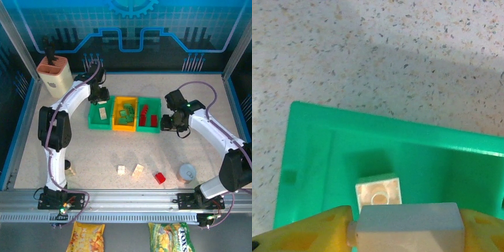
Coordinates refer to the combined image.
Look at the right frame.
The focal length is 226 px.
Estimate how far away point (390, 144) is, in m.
0.18
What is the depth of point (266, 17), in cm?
16.9
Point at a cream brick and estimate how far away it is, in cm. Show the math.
Location: (410, 228)
Opposite edges: (356, 239), (464, 239)
Span in pixels = 464 - 356 = 108 px
Actual span ≈ 3.7 cm
Depth = focal length × actual span / span in pixels = 226 × 3.7 / 108 = 7.7 cm
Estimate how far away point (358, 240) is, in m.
0.08
